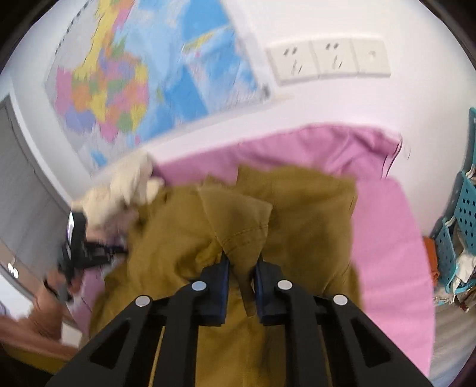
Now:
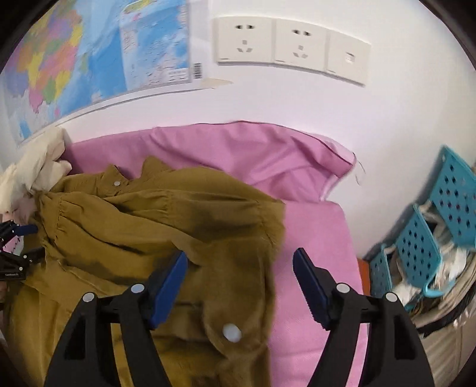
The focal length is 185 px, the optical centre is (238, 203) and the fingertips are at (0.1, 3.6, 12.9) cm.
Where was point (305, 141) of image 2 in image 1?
[360, 133]
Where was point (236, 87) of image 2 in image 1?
[298, 99]
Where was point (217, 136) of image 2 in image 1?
[294, 140]
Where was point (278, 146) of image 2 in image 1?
[340, 140]
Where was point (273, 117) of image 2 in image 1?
[332, 117]
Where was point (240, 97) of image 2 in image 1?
[304, 106]
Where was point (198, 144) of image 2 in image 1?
[280, 149]
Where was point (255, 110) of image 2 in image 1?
[317, 114]
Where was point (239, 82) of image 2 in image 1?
[299, 94]
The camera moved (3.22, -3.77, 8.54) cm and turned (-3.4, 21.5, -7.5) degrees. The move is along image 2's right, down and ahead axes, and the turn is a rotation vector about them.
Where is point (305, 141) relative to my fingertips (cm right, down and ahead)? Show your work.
In image 1: (360, 133)
Lens distortion: too large to triangulate
Estimated depth ≈ 29.3 cm
Right of the camera ≈ 11.7 cm
Down from the camera ≈ -10.7 cm
Offset = (right, down, depth) − fingertips = (11.7, -10.7, 29.3) − (0.1, 3.6, 12.9) = (11.6, -14.3, 16.4) cm
Between the fingers? no
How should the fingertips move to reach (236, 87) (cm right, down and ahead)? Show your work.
In image 1: (298, 99)
Lens distortion: too large to triangulate
Estimated depth ≈ 26.4 cm
Right of the camera ≈ -0.3 cm
Down from the camera ≈ -19.3 cm
Offset = (right, down, depth) − fingertips = (-0.3, -19.3, 26.4) − (0.1, 3.6, 12.9) = (-0.4, -22.9, 13.5) cm
Between the fingers? no
